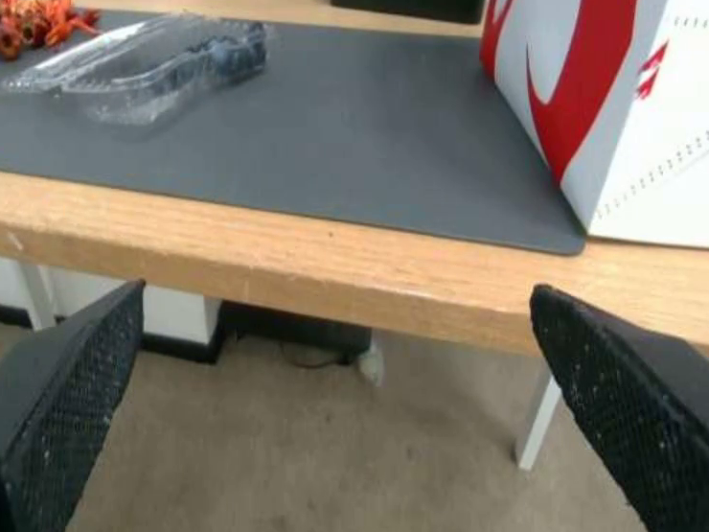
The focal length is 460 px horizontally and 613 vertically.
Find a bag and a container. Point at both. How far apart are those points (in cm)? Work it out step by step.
Bag: at (641, 72), depth ≈ 24.3 cm
Container: at (142, 66), depth ≈ 43.6 cm
Difference across the image ≈ 33.5 cm
Depth difference = 43.6 − 24.3 = 19.3 cm
Total distance = √(difference across the image² + depth difference²) = √(33.5² + 19.3²) = 38.7 cm
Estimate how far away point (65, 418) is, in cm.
8.2
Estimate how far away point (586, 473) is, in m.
1.091
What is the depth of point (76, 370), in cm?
8.5
